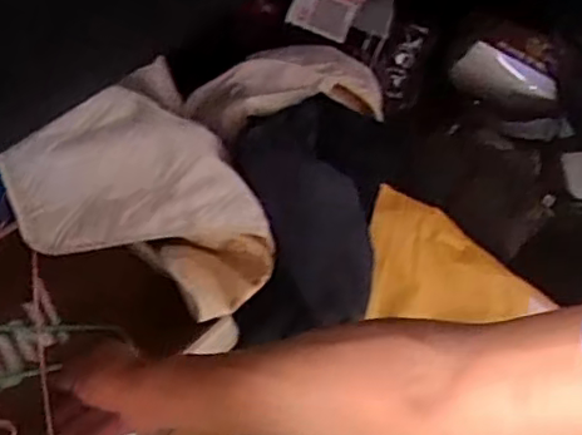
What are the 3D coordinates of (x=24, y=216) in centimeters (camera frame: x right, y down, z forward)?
(-28.0, -0.1, 78.3)

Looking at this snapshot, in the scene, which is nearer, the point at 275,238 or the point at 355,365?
the point at 355,365

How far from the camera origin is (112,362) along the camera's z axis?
62.8 centimetres

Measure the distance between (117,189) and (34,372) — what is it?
0.199 metres

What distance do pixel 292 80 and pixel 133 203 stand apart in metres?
0.273

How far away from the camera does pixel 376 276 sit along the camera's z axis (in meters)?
0.836

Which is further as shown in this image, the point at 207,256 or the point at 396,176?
the point at 396,176

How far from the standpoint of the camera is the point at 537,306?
2.889ft

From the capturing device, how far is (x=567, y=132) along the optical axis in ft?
3.501

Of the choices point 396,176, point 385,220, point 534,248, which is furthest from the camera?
point 534,248

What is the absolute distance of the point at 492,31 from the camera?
41.57 inches

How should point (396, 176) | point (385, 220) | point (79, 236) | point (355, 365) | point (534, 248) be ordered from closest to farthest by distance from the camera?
point (355, 365), point (79, 236), point (385, 220), point (396, 176), point (534, 248)

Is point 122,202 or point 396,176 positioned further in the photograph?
point 396,176

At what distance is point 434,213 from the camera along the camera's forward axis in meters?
0.910

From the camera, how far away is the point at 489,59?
1.043m

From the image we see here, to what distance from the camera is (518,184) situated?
1102 mm

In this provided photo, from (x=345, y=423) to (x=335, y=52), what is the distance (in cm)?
64.8

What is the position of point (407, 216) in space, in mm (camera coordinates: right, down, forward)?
(139, -2, 887)

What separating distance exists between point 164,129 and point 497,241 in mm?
513

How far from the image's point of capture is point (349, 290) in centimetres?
82.7

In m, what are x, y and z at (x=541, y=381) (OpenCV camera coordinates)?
(0.126, 0.083, 0.373)

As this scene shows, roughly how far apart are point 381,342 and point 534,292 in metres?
0.487

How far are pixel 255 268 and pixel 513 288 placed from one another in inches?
12.86
